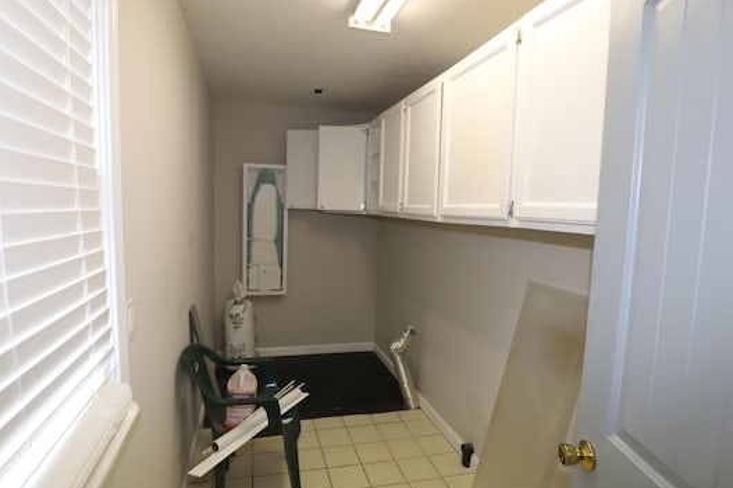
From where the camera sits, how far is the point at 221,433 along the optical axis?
6.50 feet

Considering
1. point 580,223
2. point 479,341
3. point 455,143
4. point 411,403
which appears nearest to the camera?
point 580,223

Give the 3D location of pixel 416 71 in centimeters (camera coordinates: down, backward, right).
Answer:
(-126, -294, 36)

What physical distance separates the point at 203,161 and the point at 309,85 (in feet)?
3.50

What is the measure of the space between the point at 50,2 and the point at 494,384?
2345mm

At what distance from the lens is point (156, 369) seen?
4.99ft

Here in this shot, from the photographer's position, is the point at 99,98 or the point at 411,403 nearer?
the point at 99,98

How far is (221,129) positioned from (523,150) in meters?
3.17

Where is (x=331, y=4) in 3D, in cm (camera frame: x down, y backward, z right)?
(-117, -197, -17)

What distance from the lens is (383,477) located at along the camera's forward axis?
2264 mm

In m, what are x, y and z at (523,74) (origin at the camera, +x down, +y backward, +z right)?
(-0.60, -1.44, 0.56)

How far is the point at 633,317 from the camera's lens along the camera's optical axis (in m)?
0.83

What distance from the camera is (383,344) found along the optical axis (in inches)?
163

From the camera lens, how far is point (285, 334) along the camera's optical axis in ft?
13.7

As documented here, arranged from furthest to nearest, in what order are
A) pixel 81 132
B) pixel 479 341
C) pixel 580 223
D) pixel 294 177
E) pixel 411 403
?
pixel 294 177
pixel 411 403
pixel 479 341
pixel 580 223
pixel 81 132

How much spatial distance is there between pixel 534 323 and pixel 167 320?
1.65 meters

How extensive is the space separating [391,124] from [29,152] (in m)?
2.36

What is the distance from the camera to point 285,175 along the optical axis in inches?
153

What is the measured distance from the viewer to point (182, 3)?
1.98 meters

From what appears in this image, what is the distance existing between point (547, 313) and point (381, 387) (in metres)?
2.01

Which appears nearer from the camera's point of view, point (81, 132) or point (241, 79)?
point (81, 132)

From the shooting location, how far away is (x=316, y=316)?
4256 mm
